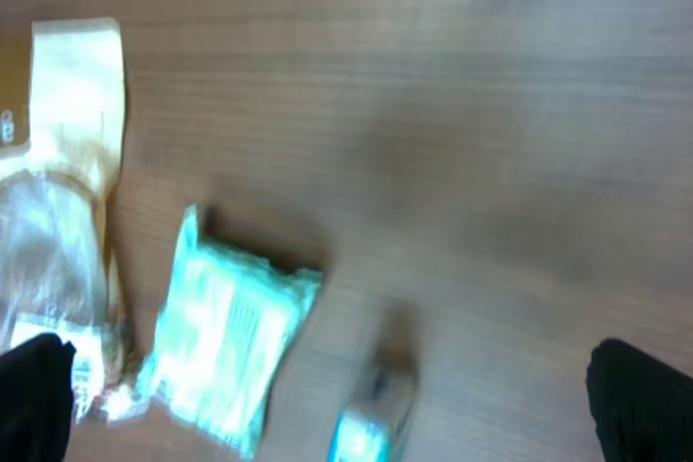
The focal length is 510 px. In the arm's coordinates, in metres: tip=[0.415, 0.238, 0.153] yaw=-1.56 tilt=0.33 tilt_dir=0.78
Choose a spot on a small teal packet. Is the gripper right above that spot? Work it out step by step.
Small teal packet: pixel (233, 314)
Spot straight below the gripper: (423, 186)
Offset right in the picture: about -0.088 m
Offset up in the picture: about -0.062 m
Picture right, in the arm's axes = (cos(yaw), sin(yaw)) = (cos(-1.56), sin(-1.56)) = (0.011, -1.000)
Picture up, in the arm's axes = (-sin(yaw), cos(yaw)) = (1.000, 0.011)
Move = offset right * picture right + offset up * picture up = -0.088 * (0.011, -1.000) + (-0.062) * (1.000, 0.011) = (-0.063, 0.087) m
Goal = tip + move = (0.415, 0.238) + (-0.063, 0.087) = (0.352, 0.325) m
Distance to move = sqrt((-0.063)^2 + 0.087^2) = 0.107 m
Lined up (within 0.02 m)? 0.107 >= 0.02, so no
